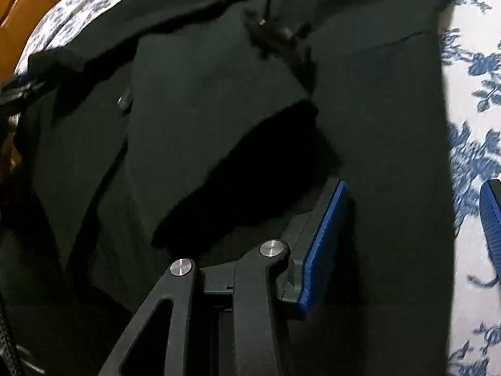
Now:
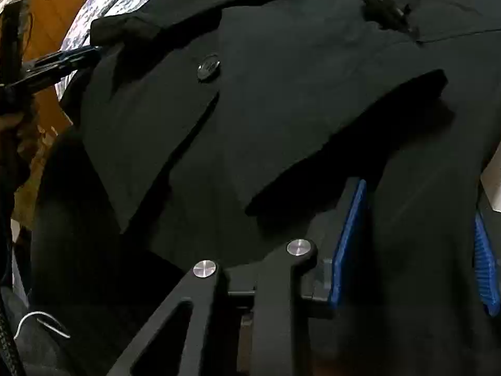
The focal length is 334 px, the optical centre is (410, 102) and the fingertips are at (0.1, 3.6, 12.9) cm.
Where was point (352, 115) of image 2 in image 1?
[226, 150]
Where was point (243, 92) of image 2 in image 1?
[147, 126]
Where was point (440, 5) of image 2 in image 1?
[342, 18]
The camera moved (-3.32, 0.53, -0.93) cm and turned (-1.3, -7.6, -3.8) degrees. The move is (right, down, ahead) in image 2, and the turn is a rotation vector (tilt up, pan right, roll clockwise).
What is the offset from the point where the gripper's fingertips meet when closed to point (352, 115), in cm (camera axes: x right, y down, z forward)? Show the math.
In image 1: (226, 150)
Lens distortion: too large to triangulate
Depth by eye: about 12.8 cm
Right of the camera = (x - centre x) * depth / focal length = (352 - 410) * 12.8 / 334 = -2.2 cm
Down from the camera = (y - centre y) * depth / focal length = (115 - 102) * 12.8 / 334 = 0.5 cm
Offset = (right, down, depth) - fingertips = (-2.2, 0.5, 12.8) - (0.1, 3.6, 12.9) = (-2.3, -3.1, -0.1) cm
Would the fingertips close on that exact spot? no
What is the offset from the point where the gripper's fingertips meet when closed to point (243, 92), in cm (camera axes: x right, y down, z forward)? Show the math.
In image 1: (147, 126)
Lens distortion: too large to triangulate
Depth by eye: about 15.8 cm
Right of the camera: about -8.7 cm
Down from the camera: about -0.5 cm
Offset = (right, down, depth) - fingertips = (-8.7, -0.5, 15.8) - (0.1, 3.6, 12.9) = (-8.8, -4.1, 2.9) cm
Would the fingertips close on that exact spot? no
